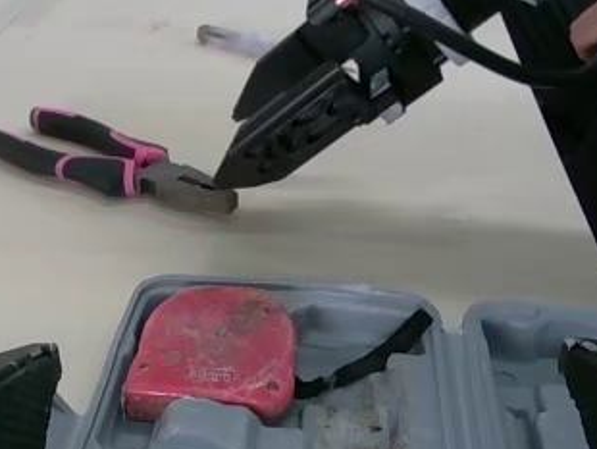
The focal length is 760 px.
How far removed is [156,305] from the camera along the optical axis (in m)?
0.30

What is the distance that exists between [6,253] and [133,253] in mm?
61

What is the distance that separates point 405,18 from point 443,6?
2.5 cm

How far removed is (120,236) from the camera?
0.37m

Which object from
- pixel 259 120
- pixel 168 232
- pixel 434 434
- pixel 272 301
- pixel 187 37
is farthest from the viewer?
pixel 187 37

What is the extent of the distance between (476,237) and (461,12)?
119 mm

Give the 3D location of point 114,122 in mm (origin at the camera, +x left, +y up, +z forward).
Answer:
(114, 62, 469)

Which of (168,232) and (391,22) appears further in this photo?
(168,232)

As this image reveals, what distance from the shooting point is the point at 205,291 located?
29.1 cm

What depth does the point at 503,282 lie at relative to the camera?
344mm

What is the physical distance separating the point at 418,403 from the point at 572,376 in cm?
16.7

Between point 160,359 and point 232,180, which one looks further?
point 232,180

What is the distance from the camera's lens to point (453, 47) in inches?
11.04

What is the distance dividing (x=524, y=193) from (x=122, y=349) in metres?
0.24

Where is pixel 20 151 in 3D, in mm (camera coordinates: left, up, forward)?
(153, 40, 413)

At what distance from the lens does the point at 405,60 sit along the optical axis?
0.997ft

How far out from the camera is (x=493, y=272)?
13.74 inches

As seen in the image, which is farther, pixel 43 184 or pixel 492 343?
pixel 43 184

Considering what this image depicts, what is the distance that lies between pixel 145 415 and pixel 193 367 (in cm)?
2.4

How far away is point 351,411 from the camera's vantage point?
0.858ft

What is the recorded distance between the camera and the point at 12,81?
1.702 feet

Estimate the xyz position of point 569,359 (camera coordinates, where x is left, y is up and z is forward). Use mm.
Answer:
(-36, -18, 103)

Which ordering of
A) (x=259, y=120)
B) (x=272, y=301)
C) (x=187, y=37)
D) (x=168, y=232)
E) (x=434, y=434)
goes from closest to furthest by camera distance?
(x=434, y=434)
(x=272, y=301)
(x=259, y=120)
(x=168, y=232)
(x=187, y=37)
